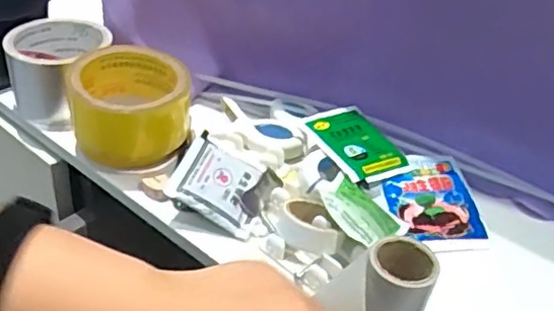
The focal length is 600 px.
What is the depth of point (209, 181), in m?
0.430
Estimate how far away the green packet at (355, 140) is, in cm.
46.5
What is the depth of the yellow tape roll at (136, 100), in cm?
47.9
